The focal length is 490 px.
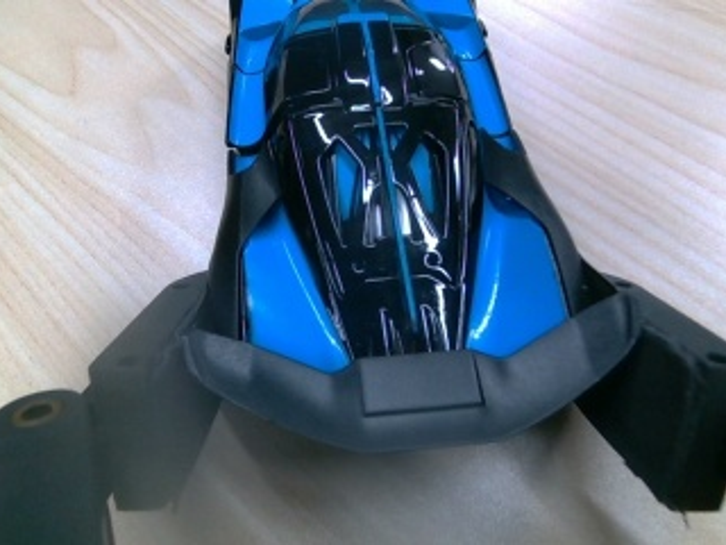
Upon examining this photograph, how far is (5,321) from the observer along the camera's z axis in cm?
10.9

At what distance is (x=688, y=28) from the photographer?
164mm

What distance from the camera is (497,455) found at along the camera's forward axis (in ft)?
0.316

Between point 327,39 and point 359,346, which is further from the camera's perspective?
point 327,39

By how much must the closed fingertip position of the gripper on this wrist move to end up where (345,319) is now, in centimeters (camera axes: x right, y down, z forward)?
(-0.8, 0.0, -4.3)

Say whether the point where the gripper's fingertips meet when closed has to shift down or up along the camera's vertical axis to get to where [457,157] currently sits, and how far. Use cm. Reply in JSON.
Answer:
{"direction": "up", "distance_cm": 2.5}

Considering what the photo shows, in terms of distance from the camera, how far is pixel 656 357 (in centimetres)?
6.9

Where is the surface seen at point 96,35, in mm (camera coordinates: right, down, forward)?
(-89, -79, 161)

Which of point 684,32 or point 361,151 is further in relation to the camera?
point 684,32

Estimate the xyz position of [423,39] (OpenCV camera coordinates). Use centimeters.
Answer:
(1.1, -4.3, 9.1)

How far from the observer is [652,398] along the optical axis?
0.070 meters

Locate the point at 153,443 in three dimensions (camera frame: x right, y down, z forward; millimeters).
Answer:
(-28, 22, 64)

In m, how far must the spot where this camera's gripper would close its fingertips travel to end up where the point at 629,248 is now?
0.060

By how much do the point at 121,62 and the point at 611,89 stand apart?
0.499 ft

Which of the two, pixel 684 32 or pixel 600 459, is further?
pixel 684 32

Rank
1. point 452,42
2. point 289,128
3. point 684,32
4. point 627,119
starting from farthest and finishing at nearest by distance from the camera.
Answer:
point 684,32 > point 627,119 > point 452,42 > point 289,128

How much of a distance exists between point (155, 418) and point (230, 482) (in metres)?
0.037

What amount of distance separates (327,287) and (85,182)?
0.306 feet

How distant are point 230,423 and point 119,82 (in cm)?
11.3

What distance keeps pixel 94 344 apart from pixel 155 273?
0.020 metres

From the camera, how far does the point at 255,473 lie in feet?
0.308

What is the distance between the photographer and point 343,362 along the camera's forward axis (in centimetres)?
6.6

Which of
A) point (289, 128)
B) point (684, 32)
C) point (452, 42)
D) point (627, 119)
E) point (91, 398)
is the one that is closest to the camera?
point (91, 398)

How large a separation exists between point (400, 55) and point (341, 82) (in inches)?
0.47

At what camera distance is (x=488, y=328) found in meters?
0.069

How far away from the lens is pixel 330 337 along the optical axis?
6.8cm

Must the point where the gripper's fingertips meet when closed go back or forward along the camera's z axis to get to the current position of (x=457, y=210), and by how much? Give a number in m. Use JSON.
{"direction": "back", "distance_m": 0.036}
